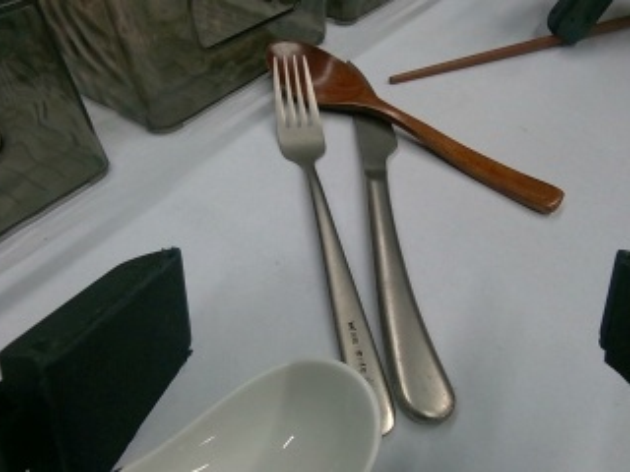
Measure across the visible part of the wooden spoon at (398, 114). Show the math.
Physical span ≈ 17.7 cm
Edges: (269, 51), (562, 195)
Span in pixels = √((562 - 269)² + (195 - 51)²) = 326 px
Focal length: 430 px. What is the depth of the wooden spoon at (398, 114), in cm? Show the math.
Distance = focal length × physical span / span in pixels = 430 × 17.7 / 326 = 23.3 cm
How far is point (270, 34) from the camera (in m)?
0.252
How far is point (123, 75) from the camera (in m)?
0.202
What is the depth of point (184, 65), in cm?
21.0
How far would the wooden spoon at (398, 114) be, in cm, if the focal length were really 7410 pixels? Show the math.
Distance = focal length × physical span / span in pixels = 7410 × 17.7 / 326 = 402.3 cm
